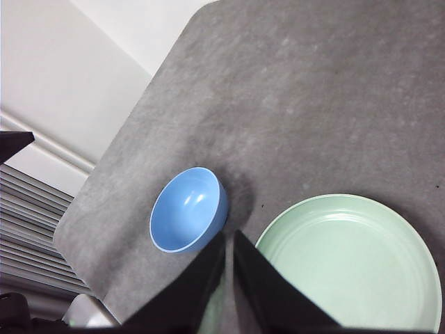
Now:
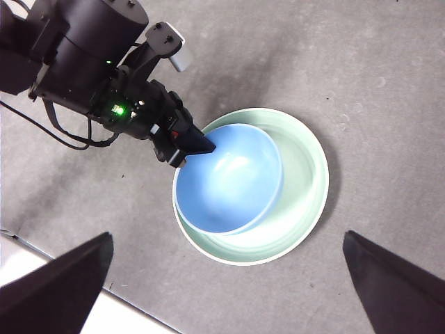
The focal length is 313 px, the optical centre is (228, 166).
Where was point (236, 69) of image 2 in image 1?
[322, 147]
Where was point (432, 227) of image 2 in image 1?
out of view
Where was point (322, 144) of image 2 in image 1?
[432, 246]
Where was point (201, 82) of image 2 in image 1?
[283, 159]
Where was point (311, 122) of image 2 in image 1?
[417, 215]
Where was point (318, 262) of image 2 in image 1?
out of view
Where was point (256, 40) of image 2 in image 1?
[346, 115]
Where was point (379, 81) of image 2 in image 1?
out of view
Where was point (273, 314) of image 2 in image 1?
out of view
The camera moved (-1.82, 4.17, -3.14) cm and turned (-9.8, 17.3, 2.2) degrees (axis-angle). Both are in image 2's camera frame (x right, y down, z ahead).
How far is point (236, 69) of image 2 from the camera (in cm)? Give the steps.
In image 1: (322, 147)
Lens distortion: small
Corrected for the turn = (322, 147) rotated by (9.8, -17.3, -2.2) degrees = (224, 92)
Parallax in y = 92 - 69 = 23 px
Pixels from centre = 92 - 166 = -74 px
Depth = (focal length * move down - pixels from centre * move ahead) / parallax = (313 * 4.17 - (-74) * (-3.14)) / 23 = (1305.21 - 232.36) / 23 = 1072.85 / 23 = 46.6 cm
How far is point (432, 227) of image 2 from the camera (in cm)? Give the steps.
In image 1: out of view, so can't triangulate
Depth by eye: about 31.9 cm
